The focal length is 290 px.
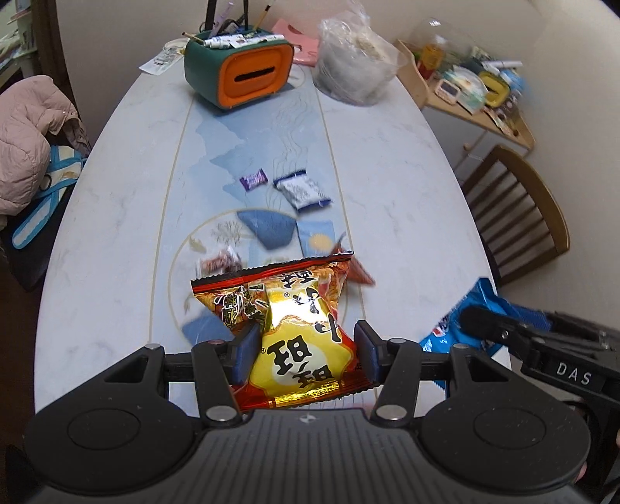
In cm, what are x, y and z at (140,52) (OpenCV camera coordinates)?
(-60.3, -74.5, 72.0)

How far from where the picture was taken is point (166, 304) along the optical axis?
0.346 metres

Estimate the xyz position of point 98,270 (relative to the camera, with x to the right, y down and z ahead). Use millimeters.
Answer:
(-298, 16, 337)

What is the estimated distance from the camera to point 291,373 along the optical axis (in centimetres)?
13.0

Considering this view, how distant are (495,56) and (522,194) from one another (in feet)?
1.990

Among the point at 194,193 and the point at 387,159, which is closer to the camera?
the point at 194,193

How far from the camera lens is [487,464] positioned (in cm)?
3.7

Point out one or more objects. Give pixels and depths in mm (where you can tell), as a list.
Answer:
- light blue packet (318, 239): 445 mm
- wooden chair (515, 213): 881 mm
- clear plastic bag (357, 65)
- small brown candy (218, 264): 384 mm
- pink jacket (27, 135)
- purple candy (254, 178): 460 mm

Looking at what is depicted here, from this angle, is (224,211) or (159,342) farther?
(224,211)

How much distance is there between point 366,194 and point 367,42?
38.2cm

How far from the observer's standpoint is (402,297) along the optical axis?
434mm

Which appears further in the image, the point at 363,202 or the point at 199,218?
the point at 363,202

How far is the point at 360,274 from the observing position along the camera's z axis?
373 mm

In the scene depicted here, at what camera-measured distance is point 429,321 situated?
426mm

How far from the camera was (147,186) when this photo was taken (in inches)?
16.36

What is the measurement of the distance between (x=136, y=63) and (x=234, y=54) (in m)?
0.712

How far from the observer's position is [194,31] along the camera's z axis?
0.705 meters

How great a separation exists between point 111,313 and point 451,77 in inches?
43.13
